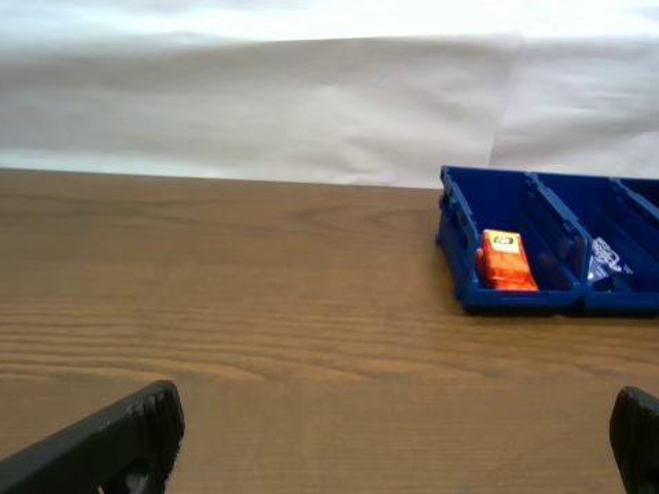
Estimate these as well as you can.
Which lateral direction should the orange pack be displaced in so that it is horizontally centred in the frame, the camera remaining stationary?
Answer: left
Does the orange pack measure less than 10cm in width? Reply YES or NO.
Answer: YES
